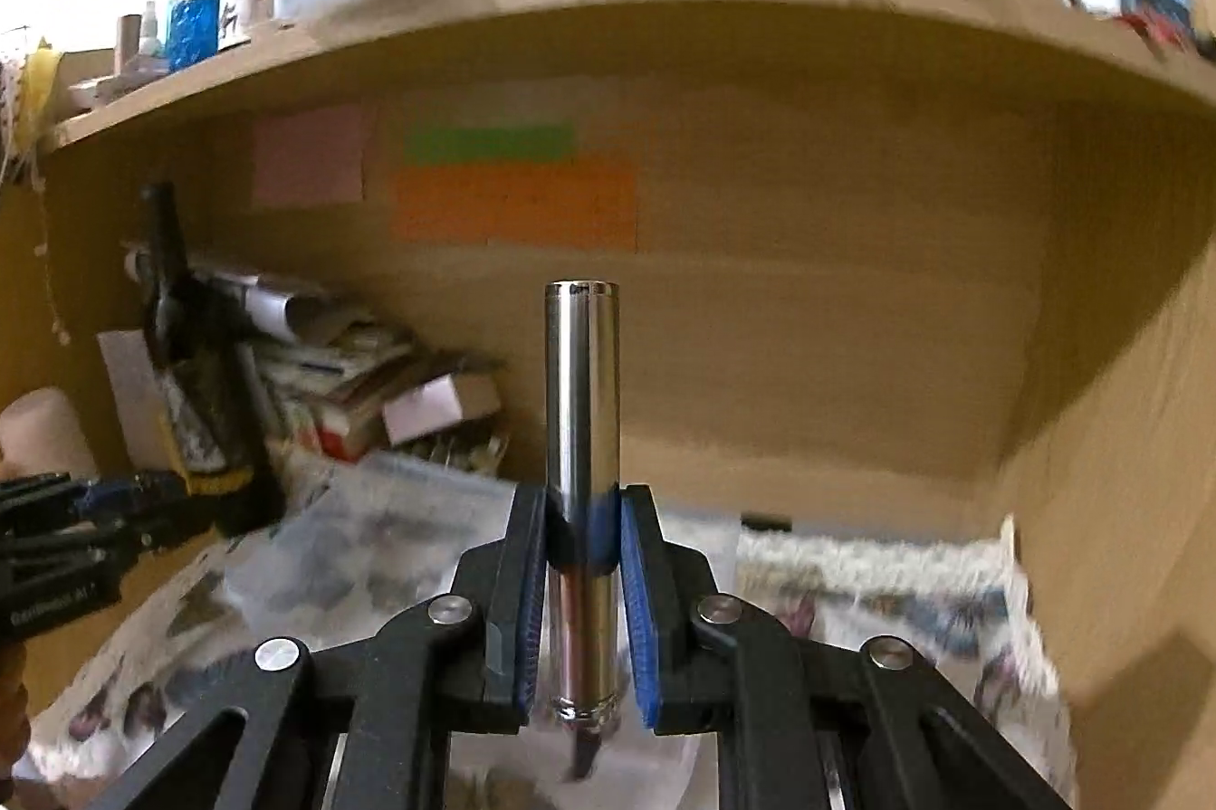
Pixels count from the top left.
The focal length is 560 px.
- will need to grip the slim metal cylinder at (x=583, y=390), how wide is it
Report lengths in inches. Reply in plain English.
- About 0.6 in.
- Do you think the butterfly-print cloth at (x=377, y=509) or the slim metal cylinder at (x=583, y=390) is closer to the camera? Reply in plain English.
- the slim metal cylinder
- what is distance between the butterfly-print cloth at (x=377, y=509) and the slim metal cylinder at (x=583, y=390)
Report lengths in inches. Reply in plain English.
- They're about 13.9 in apart.
